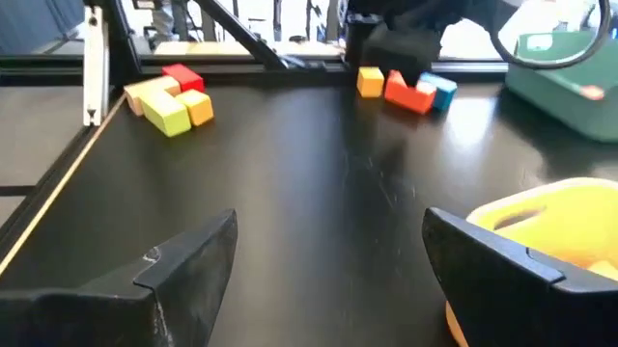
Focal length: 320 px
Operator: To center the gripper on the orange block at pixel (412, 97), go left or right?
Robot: Right
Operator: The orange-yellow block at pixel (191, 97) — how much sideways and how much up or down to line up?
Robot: 15.3 centimetres to the left, then 0.7 centimetres up
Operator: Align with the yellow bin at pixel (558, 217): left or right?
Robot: Right
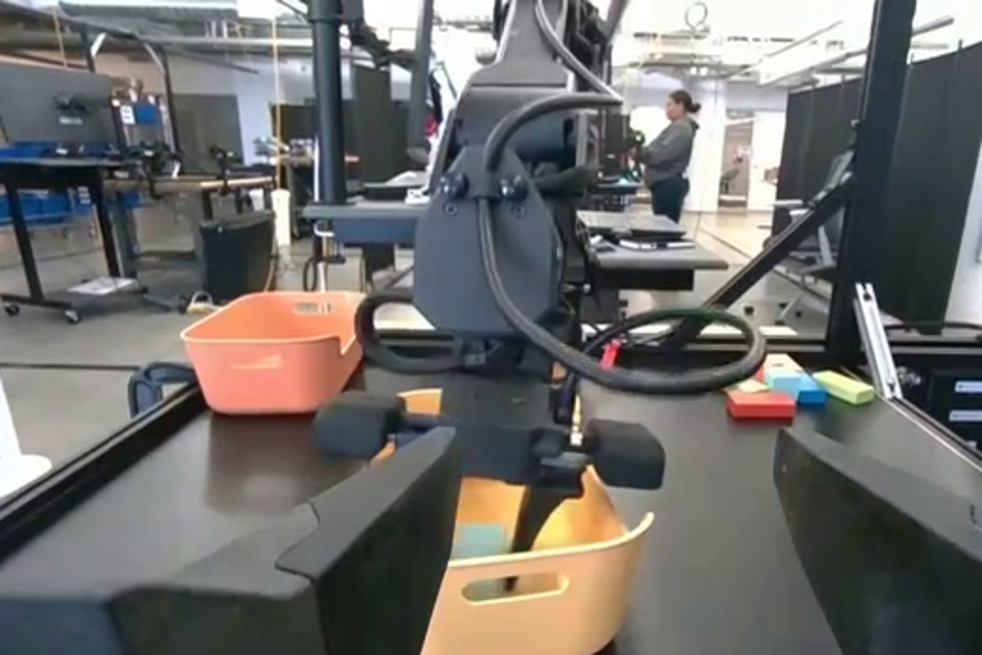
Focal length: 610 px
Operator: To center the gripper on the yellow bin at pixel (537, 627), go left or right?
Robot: Left
